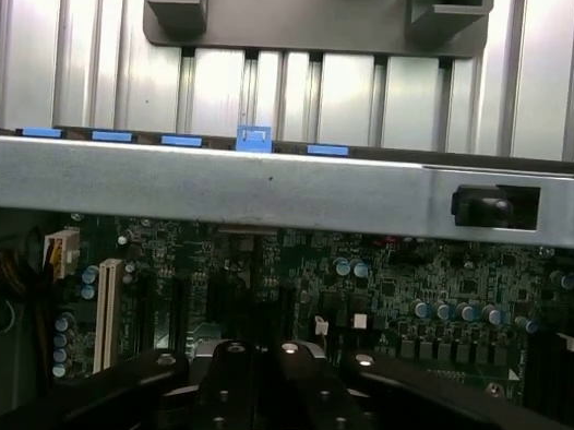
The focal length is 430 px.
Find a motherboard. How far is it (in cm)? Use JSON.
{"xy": [457, 309], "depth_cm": 24.1}
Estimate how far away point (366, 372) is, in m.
0.097
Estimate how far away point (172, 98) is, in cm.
27.0
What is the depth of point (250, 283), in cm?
24.9
